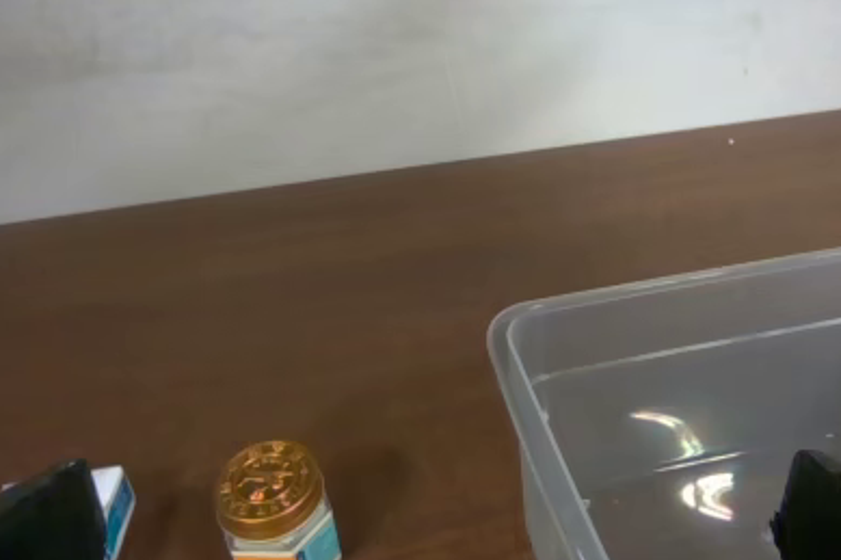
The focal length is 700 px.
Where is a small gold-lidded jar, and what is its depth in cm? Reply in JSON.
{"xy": [275, 515], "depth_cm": 24.6}
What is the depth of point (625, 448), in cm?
29.7
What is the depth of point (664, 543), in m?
0.279
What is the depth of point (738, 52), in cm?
64.2
